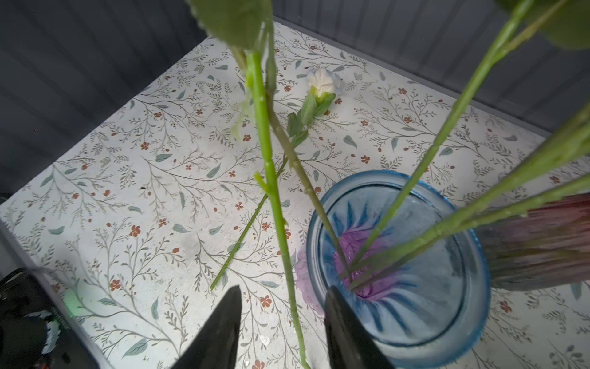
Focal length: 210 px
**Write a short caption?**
A robot gripper reaches over flower stems beside a blue glass vase on a floral-patterned surface.

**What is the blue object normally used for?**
It is normally used to hold cut flowers in water.

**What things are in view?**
There is a blue glass vase, several green stems, a white flower, a floral-patterned tabletop, black gripper fingers and part of a dark container at the lower left.

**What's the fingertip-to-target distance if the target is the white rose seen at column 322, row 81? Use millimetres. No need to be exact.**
395

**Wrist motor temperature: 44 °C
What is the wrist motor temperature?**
The wrist motor temperature is 44 °C.

